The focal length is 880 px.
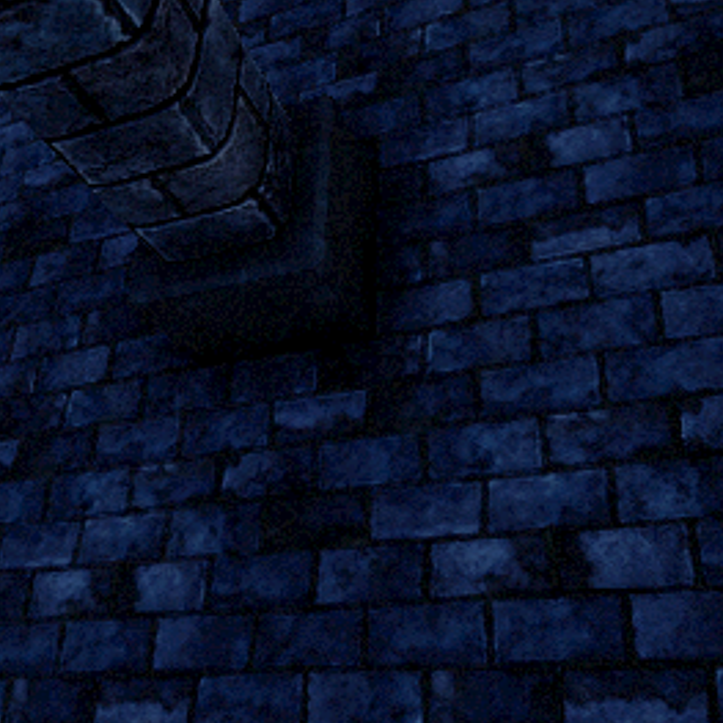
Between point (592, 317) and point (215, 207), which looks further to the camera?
point (592, 317)

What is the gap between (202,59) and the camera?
236cm

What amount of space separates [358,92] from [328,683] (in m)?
2.38

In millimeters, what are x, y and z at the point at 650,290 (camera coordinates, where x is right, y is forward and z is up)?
(900, 2815, 220)

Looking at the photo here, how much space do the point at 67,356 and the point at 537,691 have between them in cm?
230

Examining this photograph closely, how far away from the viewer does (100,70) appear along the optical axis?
7.13 ft

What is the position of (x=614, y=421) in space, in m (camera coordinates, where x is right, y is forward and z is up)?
(0.75, 2.65, -0.18)

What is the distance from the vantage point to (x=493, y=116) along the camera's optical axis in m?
3.39

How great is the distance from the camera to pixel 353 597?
2.68 meters

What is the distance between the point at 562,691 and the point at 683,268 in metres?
1.34

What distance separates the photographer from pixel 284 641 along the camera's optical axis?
269 cm

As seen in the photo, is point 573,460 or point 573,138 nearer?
point 573,460

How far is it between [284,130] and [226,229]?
0.39m

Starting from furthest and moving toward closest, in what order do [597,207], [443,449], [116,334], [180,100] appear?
1. [116,334]
2. [597,207]
3. [443,449]
4. [180,100]

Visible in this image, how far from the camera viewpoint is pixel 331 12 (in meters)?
4.04

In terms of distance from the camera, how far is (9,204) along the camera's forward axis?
14.0 ft

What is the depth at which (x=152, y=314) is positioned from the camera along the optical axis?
2.97m

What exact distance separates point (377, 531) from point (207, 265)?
101cm

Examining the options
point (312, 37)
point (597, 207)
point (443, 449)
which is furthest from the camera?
point (312, 37)

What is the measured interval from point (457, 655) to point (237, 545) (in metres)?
0.83

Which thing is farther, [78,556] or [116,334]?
[116,334]

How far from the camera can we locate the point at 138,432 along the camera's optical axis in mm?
3291

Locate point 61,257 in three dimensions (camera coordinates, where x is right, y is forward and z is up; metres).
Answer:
(-1.36, 3.94, 0.47)
